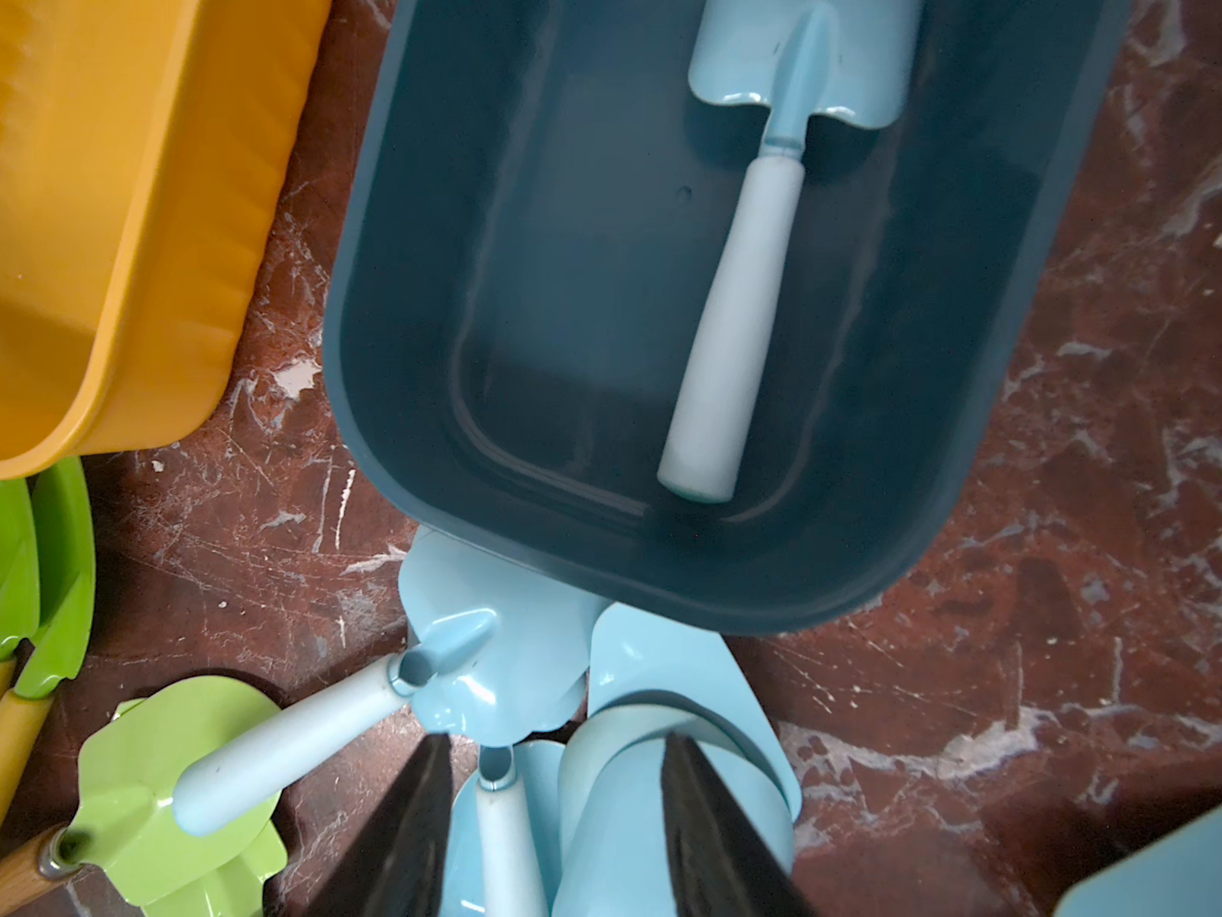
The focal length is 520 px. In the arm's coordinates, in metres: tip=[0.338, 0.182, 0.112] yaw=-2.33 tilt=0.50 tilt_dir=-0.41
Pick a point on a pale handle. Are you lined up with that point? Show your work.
Pale handle: at (699, 456)
Where the gripper would land: (602, 620)
Gap right in the image ≈ 0.032 m
Gap up in the image ≈ 0.052 m
Image right, in the arm's axes = (cos(yaw), sin(yaw)) = (cos(-2.33), sin(-2.33)) = (-0.688, -0.725)
Image up, in the arm's axes = (-sin(yaw), cos(yaw)) = (0.725, -0.688)
Move = gap right · image right + gap up · image up = 0.032 · (-0.688, -0.725) + 0.052 · (0.725, -0.688) = (0.016, -0.059) m
New position = tip + move = (0.338, 0.182) + (0.016, -0.059) = (0.354, 0.123) m
Length of the move = √(0.016² + (-0.059)²) = 0.061 m
Lined up (within 0.02 m)? 0.061 ≥ 0.02, so no
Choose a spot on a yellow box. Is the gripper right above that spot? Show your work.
Yellow box: at (63, 141)
Where the gripper would land: (602, 620)
Gap right in the image ≈ -0.248 m
Gap up in the image ≈ 0.183 m
Image right, in the arm's axes = (cos(yaw), sin(yaw)) = (cos(-2.33), sin(-2.33)) = (-0.688, -0.725)
Image up, in the arm's axes = (-sin(yaw), cos(yaw)) = (0.725, -0.688)
Move = gap right · image right + gap up · image up = -0.248 · (-0.688, -0.725) + 0.183 · (0.725, -0.688) = (0.303, 0.054) m
New position = tip + move = (0.338, 0.182) + (0.303, 0.054) = (0.641, 0.236) m
Length of the move = √(0.303² + 0.054²) = 0.308 m
Lined up (within 0.02 m)? 0.308 ≥ 0.02, so no
